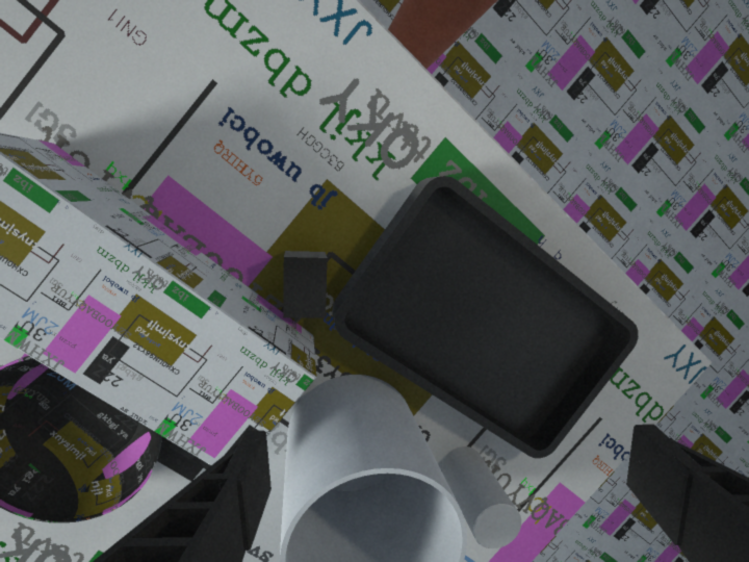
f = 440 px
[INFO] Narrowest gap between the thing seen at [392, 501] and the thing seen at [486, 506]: 32 millimeters
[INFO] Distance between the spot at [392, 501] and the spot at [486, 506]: 68 millimeters
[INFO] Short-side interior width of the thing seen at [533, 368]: 116 millimeters
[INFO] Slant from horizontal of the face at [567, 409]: 90°
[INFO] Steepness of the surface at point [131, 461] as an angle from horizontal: 45°
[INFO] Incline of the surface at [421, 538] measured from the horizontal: 90°
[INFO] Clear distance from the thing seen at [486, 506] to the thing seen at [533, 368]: 25 millimeters
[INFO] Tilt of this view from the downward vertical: 15°
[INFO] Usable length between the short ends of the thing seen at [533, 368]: 192 millimeters
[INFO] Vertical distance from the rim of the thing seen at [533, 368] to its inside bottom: 19 millimeters
